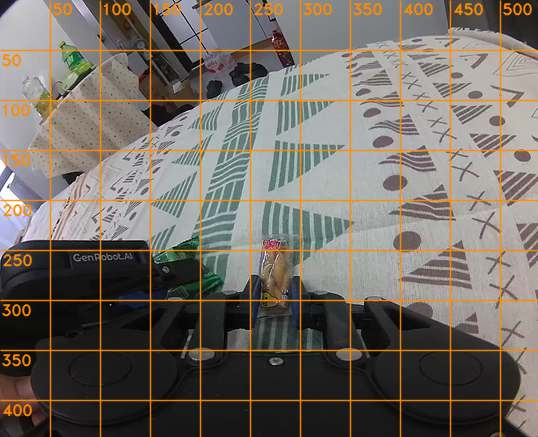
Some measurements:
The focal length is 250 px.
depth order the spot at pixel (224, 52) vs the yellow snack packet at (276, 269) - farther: The spot at pixel (224, 52).
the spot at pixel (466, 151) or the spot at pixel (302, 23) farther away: The spot at pixel (302, 23).
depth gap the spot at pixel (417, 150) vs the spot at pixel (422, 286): 50 mm.
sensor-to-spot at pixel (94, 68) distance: 594 mm.
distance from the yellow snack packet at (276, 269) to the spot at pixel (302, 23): 1388 mm.
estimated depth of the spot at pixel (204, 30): 2270 mm.
